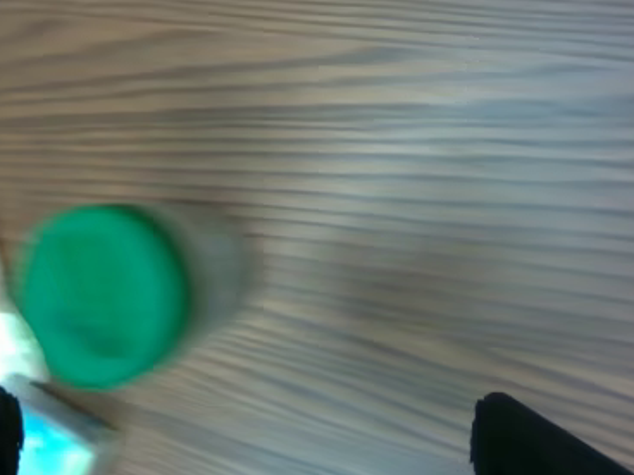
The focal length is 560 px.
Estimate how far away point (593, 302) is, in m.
0.22
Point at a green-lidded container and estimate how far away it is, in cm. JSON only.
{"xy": [135, 269], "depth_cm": 18.8}
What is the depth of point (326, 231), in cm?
25.4
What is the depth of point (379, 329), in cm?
24.6
